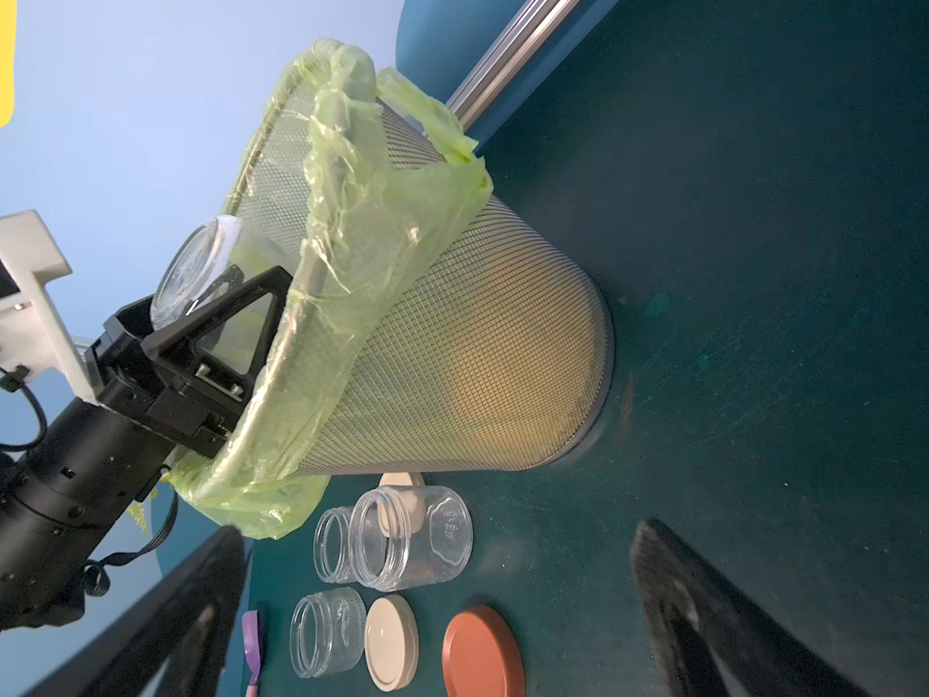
Work out where to send the fingers, relative to themselves, to reach the beige lid near (x=389, y=628). Measure in cm. Round it. Positive means right and up and forward. -4, -39, +19
Fingertips: closer than 16cm to the rust-red lid near (x=482, y=661)? Write 1 for yes and 0 for no. 0
